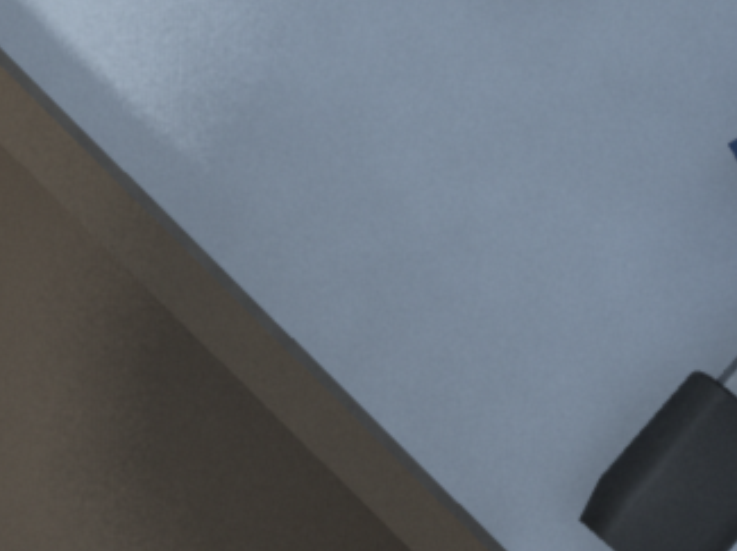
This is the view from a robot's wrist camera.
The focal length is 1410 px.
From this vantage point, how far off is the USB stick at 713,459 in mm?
181
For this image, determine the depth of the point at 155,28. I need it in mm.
189
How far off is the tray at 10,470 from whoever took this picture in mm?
185
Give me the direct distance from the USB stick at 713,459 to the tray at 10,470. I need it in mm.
92
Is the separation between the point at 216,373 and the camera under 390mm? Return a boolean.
true
